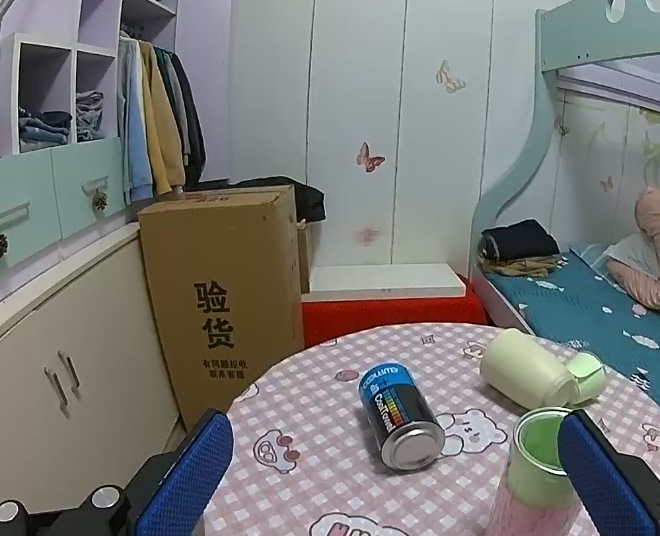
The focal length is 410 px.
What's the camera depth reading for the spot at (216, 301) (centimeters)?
It's about 119.6 cm away.
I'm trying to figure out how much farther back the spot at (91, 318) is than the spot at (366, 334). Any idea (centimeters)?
by 25.2 cm
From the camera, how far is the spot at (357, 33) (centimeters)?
The camera is 156.9 cm from the spot at (357, 33).
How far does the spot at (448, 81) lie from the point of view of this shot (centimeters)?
It's about 162.5 cm away.
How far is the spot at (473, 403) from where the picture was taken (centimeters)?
The depth is 46.0 cm.
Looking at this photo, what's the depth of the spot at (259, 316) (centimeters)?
Approximately 121.2 cm.
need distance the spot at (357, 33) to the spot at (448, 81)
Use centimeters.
Somewhere around 45.6 cm.
